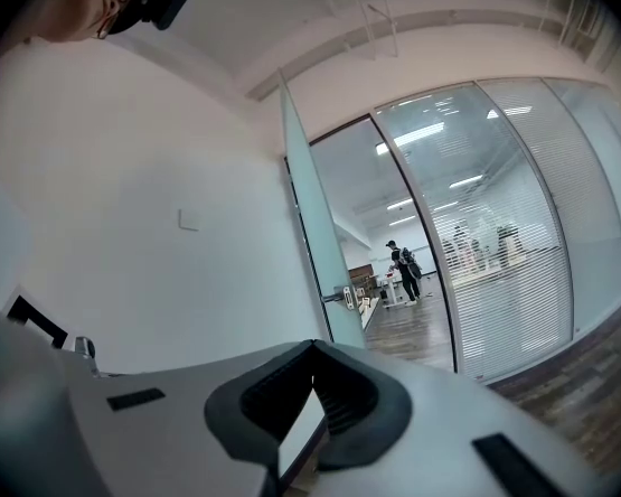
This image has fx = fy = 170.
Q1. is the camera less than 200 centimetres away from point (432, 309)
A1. No

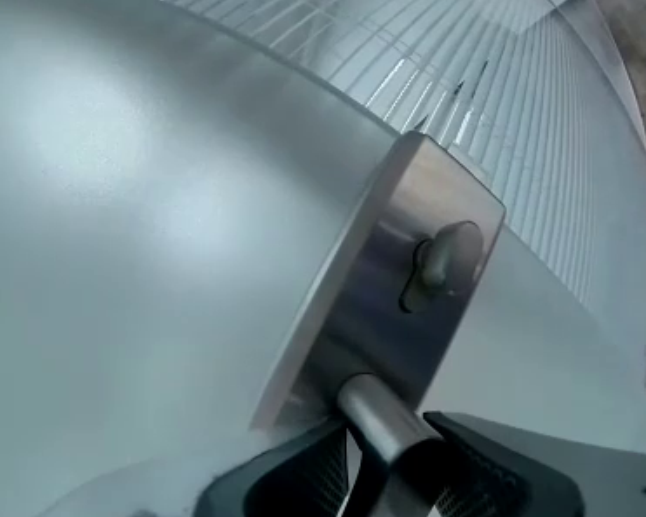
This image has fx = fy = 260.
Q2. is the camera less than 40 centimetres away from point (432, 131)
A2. Yes

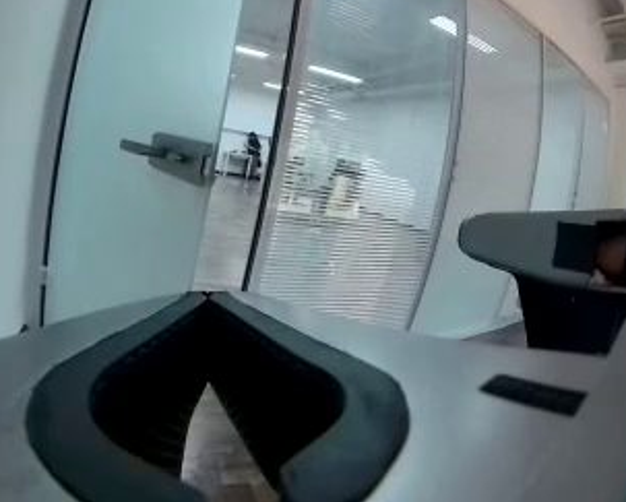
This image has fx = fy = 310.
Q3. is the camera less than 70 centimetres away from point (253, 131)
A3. No

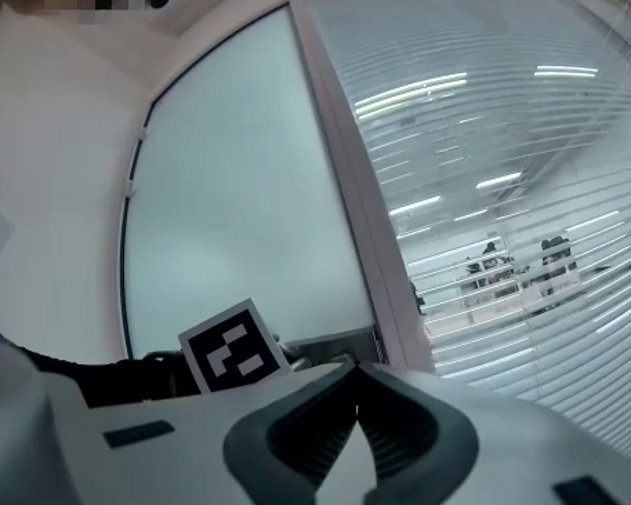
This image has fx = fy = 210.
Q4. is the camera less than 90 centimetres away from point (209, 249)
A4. Yes

